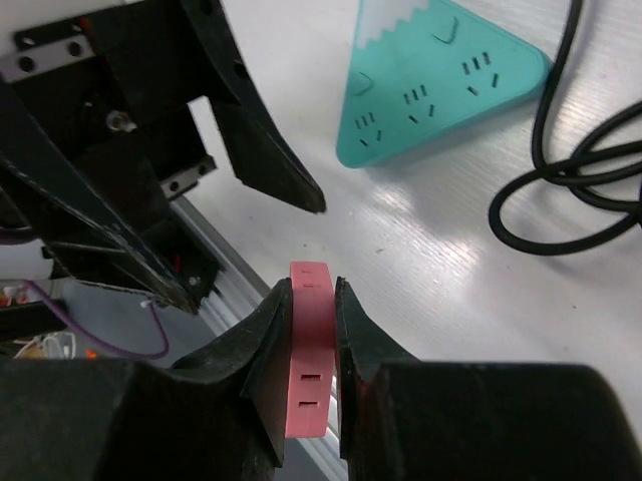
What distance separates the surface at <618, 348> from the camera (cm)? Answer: 23 centimeters
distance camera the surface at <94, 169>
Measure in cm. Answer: 18 centimeters
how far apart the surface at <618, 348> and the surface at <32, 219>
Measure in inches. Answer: 12 inches
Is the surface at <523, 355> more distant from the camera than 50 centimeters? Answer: No
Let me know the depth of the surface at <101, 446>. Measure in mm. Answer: 30 millimeters
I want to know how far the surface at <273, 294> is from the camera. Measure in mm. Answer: 125 millimeters
